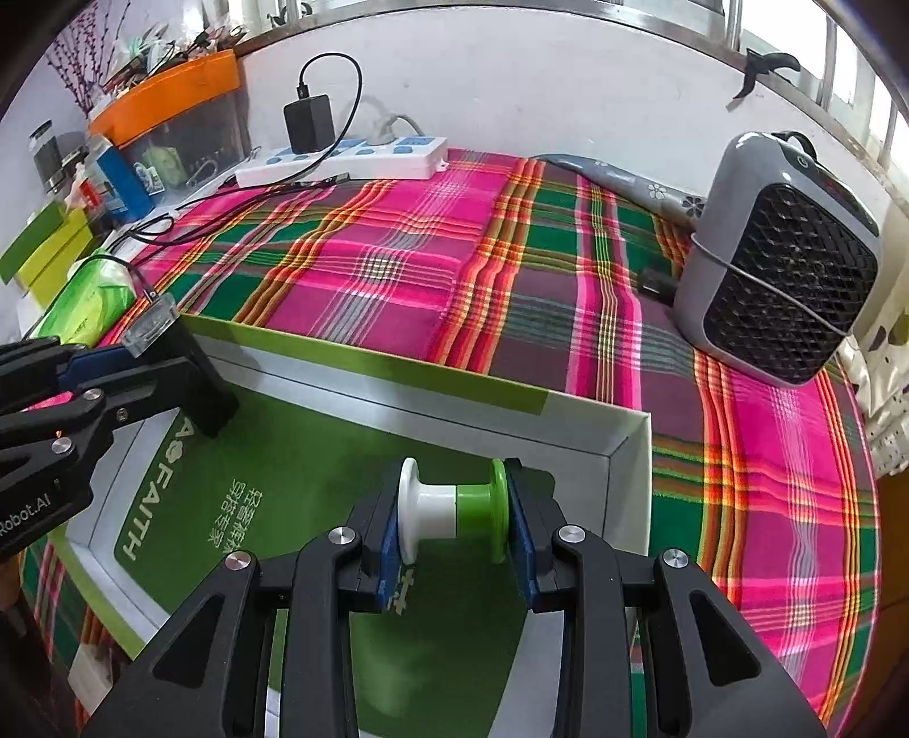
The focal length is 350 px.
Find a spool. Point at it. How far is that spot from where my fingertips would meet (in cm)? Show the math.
Where the fingertips would meet: pixel (455, 477), depth ≈ 12.9 cm
Spool: pixel (430, 511), depth ≈ 9.4 cm
Ahead = object depth - fingertip depth = 9.4 - 12.9 = -3.5 cm
Right of the fingertips ≈ -0.7 cm
Down from the fingertips ≈ 0.0 cm
Total distance = sqrt(ahead^2 + right^2 + down^2) = sqrt((-3.5)^2 + (-0.7)^2 + 0.0^2) = 3.6 cm
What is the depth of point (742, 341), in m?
0.135
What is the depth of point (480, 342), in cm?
17.0
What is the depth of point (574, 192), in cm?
28.3
